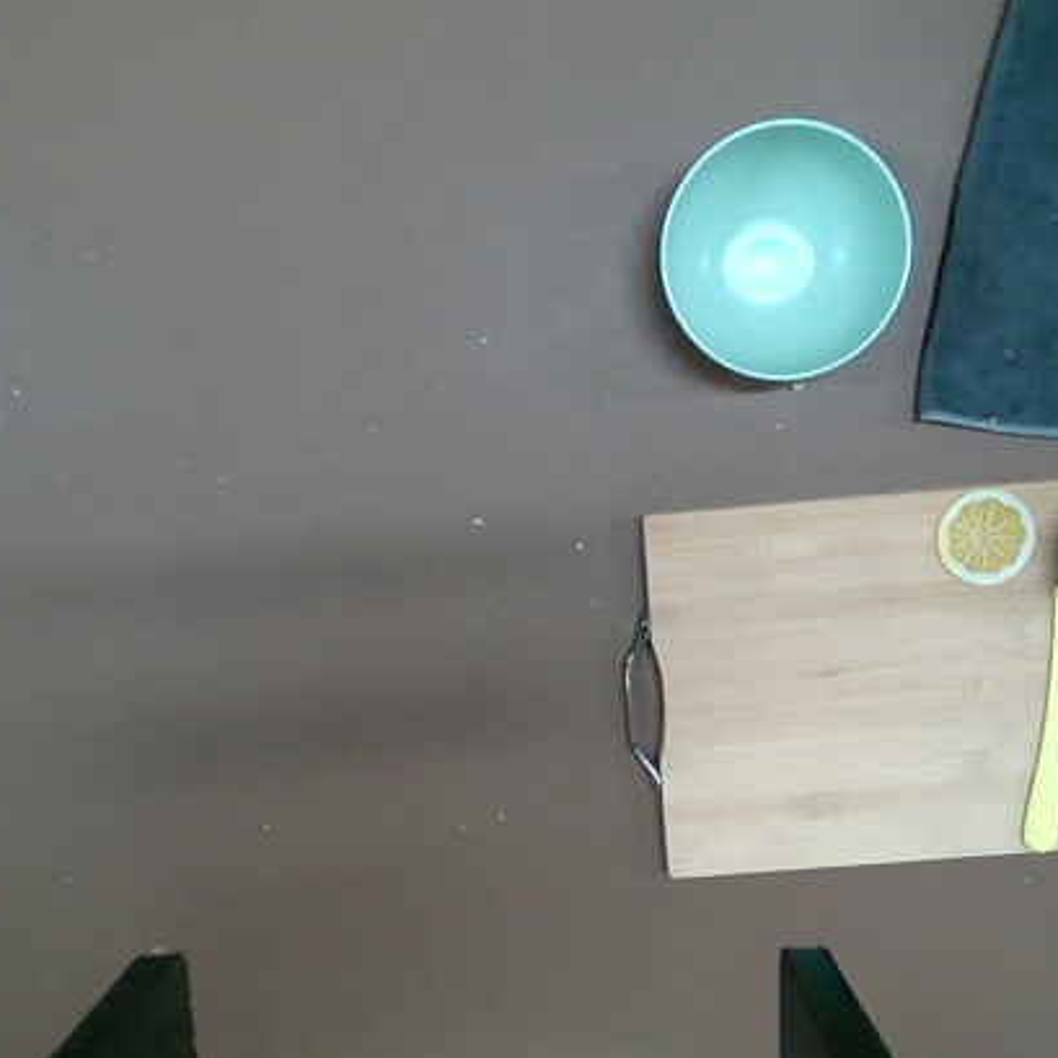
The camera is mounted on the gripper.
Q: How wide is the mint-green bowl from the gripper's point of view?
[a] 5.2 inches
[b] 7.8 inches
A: a
